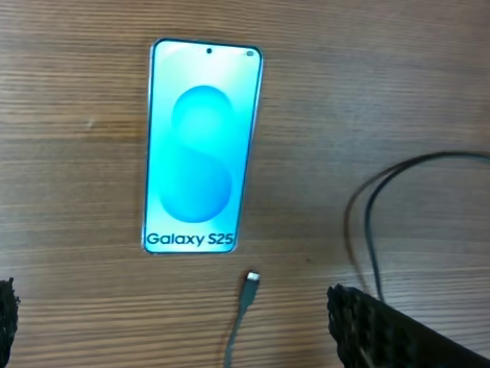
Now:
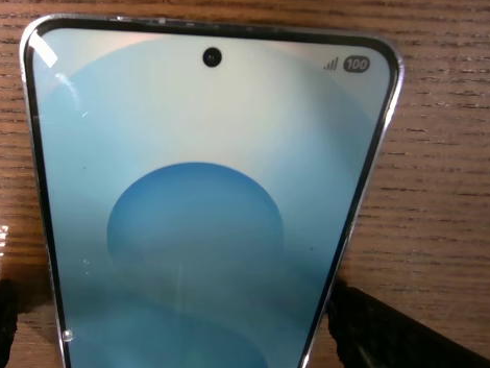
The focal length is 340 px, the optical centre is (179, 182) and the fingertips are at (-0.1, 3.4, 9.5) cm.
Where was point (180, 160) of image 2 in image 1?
[199, 84]
